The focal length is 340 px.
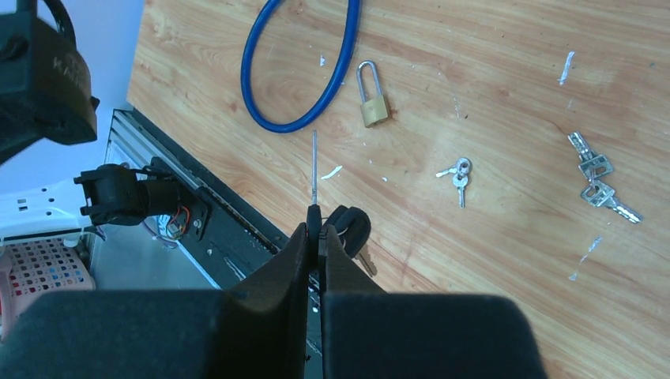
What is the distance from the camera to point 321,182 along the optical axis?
0.424 m

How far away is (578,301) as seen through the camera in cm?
27.5

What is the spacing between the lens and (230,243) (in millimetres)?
533

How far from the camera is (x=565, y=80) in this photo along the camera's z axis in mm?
273

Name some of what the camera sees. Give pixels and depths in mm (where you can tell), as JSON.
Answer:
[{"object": "brass padlock", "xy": [373, 99], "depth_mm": 362}, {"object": "key", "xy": [314, 170]}]

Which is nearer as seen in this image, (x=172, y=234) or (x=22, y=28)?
(x=22, y=28)

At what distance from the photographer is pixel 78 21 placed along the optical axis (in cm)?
62.1

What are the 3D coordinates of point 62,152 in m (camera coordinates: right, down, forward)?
(-0.580, -0.075, 0.723)

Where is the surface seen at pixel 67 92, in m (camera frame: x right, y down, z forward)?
(-0.136, -0.049, 0.174)

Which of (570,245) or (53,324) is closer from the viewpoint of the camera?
(53,324)

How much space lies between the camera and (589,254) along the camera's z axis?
0.269m

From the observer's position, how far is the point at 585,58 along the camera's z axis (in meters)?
0.265

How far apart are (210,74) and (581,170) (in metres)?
0.511

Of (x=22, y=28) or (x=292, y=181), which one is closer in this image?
(x=22, y=28)

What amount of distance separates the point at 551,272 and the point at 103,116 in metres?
0.865

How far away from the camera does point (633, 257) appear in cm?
25.4

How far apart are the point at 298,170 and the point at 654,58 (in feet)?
1.147

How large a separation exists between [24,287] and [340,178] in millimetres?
796
